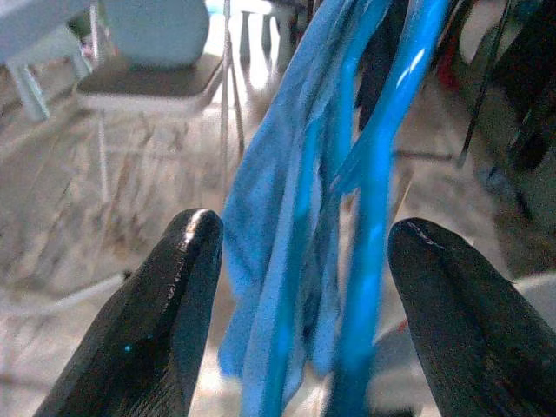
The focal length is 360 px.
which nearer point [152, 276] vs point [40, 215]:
Point [152, 276].
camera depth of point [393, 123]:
10.8cm.
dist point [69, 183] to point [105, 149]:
23.5cm.
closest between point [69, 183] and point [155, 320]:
Point [155, 320].
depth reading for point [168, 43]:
96.4cm.
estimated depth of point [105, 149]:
110.6cm.
